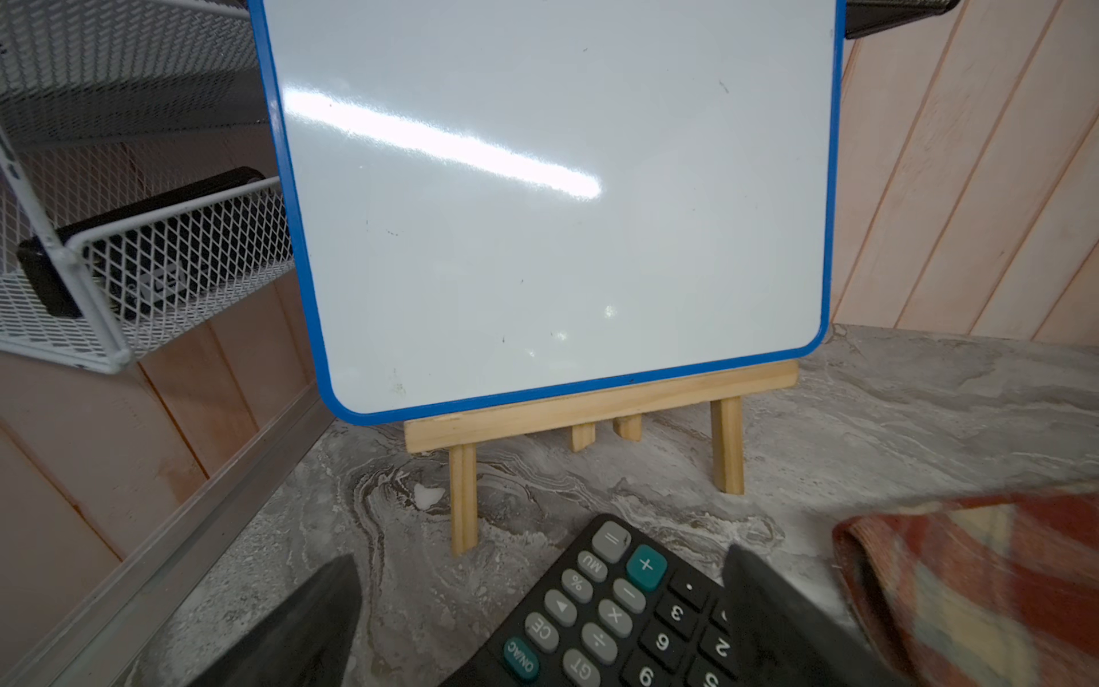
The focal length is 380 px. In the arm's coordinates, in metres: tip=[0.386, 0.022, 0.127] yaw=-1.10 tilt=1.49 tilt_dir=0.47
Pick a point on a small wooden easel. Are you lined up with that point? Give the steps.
Small wooden easel: pixel (594, 404)
Where the gripper would land, going straight down: below the image
Gap right in the image ≈ 0.029 m
Gap up in the image ≈ 0.103 m
Image right, in the arm's axes = (cos(yaw), sin(yaw)) = (cos(-1.10), sin(-1.10)) = (0.454, -0.891)
Image up, in the arm's axes = (-sin(yaw), cos(yaw)) = (0.891, 0.454)
Move = gap right × image right + gap up × image up = 0.029 × (0.454, -0.891) + 0.103 × (0.891, 0.454) = (0.105, 0.021) m
Target = tip + move = (0.386, 0.022) + (0.105, 0.021) = (0.491, 0.043) m
Distance to move = √(0.105² + 0.021²) = 0.107 m
Lined up (within 0.02 m)? 0.107 ≥ 0.02, so no
